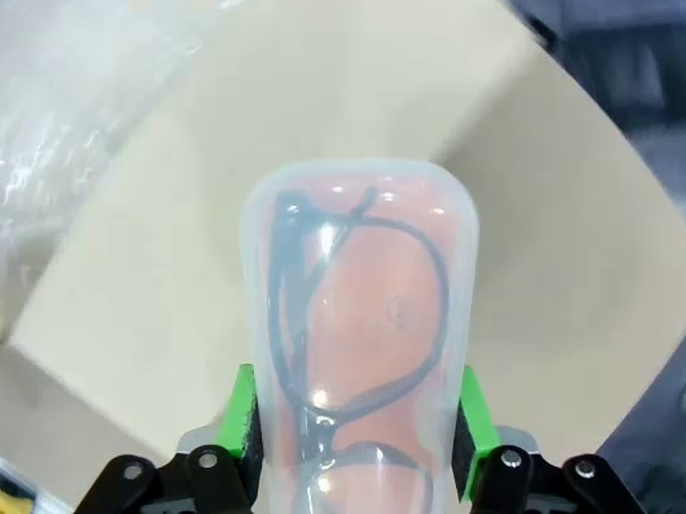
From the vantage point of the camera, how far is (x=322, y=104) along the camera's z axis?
0.771 ft

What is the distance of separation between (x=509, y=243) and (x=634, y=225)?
130 mm

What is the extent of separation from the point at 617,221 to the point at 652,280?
0.255ft

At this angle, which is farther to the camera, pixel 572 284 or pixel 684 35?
pixel 684 35

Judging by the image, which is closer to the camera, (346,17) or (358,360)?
(358,360)

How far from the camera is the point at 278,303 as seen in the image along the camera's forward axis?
12.0 cm

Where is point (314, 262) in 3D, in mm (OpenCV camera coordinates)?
(-7, 1, 119)

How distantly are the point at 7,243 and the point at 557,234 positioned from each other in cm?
44.1

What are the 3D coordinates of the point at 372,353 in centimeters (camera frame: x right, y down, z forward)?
(0.8, 2.5, 12.0)

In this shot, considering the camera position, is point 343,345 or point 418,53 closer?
point 343,345

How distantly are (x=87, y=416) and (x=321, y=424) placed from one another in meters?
0.333

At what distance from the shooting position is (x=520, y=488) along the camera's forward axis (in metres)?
0.086

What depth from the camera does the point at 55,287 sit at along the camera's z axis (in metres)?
0.237

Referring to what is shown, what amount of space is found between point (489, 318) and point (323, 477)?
280 mm

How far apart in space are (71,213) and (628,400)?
0.533 meters

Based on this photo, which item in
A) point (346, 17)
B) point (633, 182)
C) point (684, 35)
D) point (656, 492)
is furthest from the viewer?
point (656, 492)

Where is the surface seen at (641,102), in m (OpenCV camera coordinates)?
(0.851, -0.455, 1.150)

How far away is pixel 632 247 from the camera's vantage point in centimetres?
37.8

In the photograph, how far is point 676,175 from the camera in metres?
1.208

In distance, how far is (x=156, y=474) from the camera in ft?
0.301

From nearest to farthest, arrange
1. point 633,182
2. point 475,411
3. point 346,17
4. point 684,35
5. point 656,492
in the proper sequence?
point 475,411
point 346,17
point 633,182
point 684,35
point 656,492

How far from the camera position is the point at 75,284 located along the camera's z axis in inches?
9.40

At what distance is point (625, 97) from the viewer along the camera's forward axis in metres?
1.143
